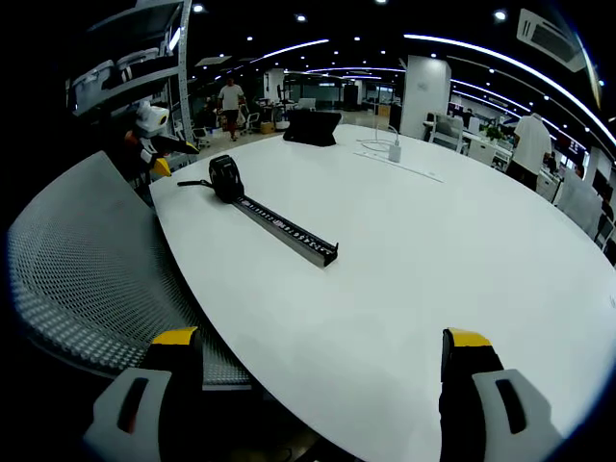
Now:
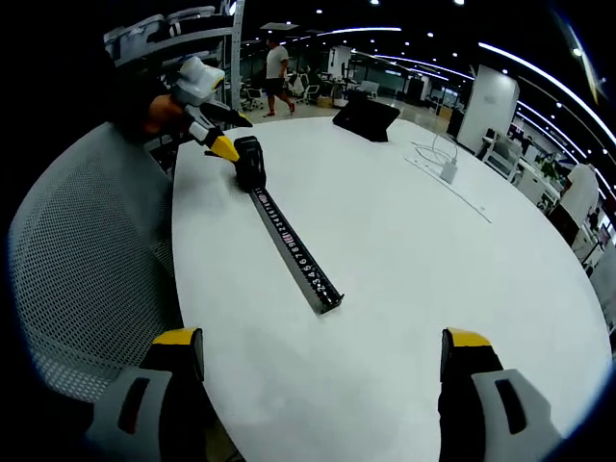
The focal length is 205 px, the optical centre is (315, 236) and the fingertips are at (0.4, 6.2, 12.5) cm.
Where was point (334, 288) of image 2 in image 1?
[328, 243]
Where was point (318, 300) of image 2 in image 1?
[318, 256]
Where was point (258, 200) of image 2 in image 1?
[242, 206]
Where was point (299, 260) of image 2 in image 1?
[293, 234]
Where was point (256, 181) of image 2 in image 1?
[235, 192]
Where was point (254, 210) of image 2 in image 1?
[240, 213]
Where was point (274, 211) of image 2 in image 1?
[259, 208]
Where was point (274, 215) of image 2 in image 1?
[260, 211]
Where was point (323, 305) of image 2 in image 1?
[323, 259]
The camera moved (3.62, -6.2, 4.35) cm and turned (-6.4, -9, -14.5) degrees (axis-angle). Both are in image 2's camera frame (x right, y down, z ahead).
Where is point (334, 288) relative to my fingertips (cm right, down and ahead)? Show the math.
Same point in image 1: (328, 243)
Lens distortion: small
Corrected for the turn = (328, 243) rotated by (6.4, 9, 14.5) degrees = (361, 227)
Shift in y = 227 − 288 = -61 px
Pixels from centre = 227 − 236 = -9 px
Depth = (focal length × move down − pixels from centre × move ahead) / shift = (205 × (-6.2) − (-9) × 4.35) / (-61) = (-1271 − (-39.15)) / (-61) = -1231.85 / (-61) = 20.2 cm
Right of the camera = (x − centre x) × depth / focal length = (334 − 315) × 20.2 / 205 = 1.9 cm
Down from the camera = (y − centre y) × depth / focal length = (288 − 236) × 20.2 / 205 = 5.1 cm
From the fingertips = (right, down, depth) − fingertips = (1.9, 5.1, 20.2) − (0.4, 6.2, 12.5) = (1.5, -1.1, 7.7) cm
Would closing now pinch that exact spot? no
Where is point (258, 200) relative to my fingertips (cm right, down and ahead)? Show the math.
Same point in image 1: (242, 206)
Lens distortion: small
Corrected for the turn = (242, 206) rotated by (6.4, 9, 14.5) degrees = (287, 171)
Shift in x = 287 − 258 = 29 px
Pixels from centre = 287 − 315 = -28 px
Depth = (focal length × move right − pixels from centre × move ahead) / shift = (205 × 3.62 − (-28) × 4.35) / 29 = (742.1 − (-121.8)) / 29 = 863.9 / 29 = 29.8 cm
Right of the camera ≈ -8.6 cm
Down from the camera ≈ -5.4 cm
From the fingertips = (right, down, depth) − fingertips = (-8.6, -5.4, 29.8) − (0.4, 6.2, 12.5) = (-9.0, -11.6, 17.3) cm
Would closing now pinch that exact spot? no
